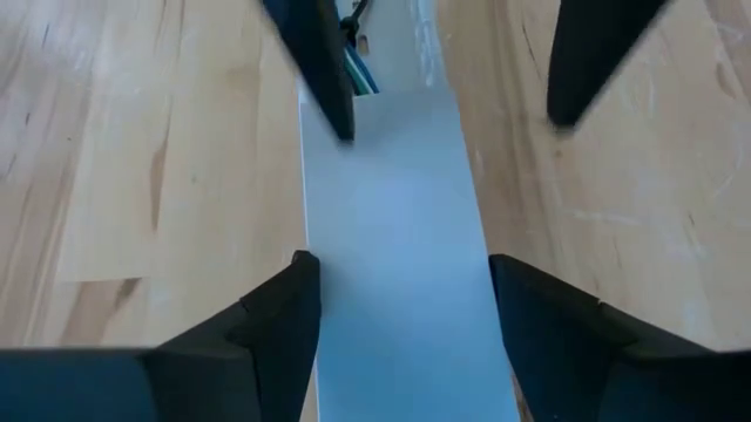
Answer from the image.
The up/down move of the end effector in its own frame that lines it up with the white strip near (x=393, y=211) is 2 centimeters up.
